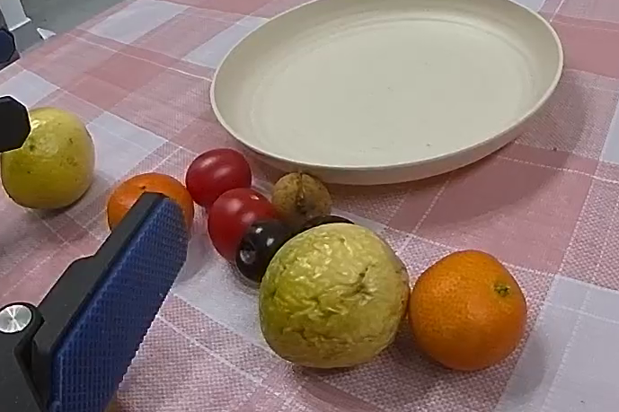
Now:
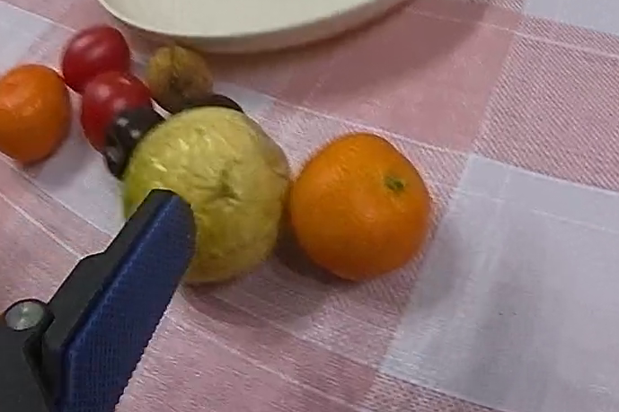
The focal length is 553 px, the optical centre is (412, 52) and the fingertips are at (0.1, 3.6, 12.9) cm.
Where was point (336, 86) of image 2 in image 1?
[440, 218]
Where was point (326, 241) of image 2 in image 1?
[443, 334]
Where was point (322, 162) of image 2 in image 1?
[441, 271]
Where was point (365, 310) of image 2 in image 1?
[466, 397]
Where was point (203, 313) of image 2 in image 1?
[317, 398]
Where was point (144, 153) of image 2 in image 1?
[289, 254]
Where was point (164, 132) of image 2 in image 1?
[308, 238]
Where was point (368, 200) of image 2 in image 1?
[481, 302]
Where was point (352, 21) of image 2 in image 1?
[454, 163]
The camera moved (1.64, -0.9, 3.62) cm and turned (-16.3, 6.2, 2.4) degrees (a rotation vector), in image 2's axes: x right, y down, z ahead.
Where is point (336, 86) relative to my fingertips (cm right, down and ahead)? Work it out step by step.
In image 1: (440, 218)
Lens distortion: small
Corrected for the turn = (440, 218) rotated by (16.3, -6.2, -2.4) degrees = (383, 56)
Parallax in x = 383 - 336 = 47 px
Pixels from centre = 383 - 412 = -29 px
Depth = (focal length × move right - pixels from centre × move ahead) / parallax = (553 × 1.64 - (-29) × 3.62) / 47 = (906.92 - (-104.98)) / 47 = 1011.9 / 47 = 21.5 cm
Right of the camera = (x - centre x) × depth / focal length = (336 - 412) × 21.5 / 553 = -3.0 cm
Down from the camera = (y - centre y) × depth / focal length = (86 - 52) × 21.5 / 553 = 1.3 cm
Offset = (right, down, depth) - fingertips = (-3.0, 1.3, 21.5) - (0.1, 3.6, 12.9) = (-3.1, -2.3, 8.6) cm
Between the fingers? no
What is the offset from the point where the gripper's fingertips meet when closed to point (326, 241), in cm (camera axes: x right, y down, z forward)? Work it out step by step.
In image 1: (443, 334)
Lens distortion: too large to triangulate
Estimated depth ≈ 13.6 cm
Right of the camera ≈ -2.2 cm
Down from the camera ≈ 4.9 cm
Offset = (right, down, depth) - fingertips = (-2.2, 4.9, 13.6) - (0.1, 3.6, 12.9) = (-2.3, 1.3, 0.7) cm
Between the fingers? maybe
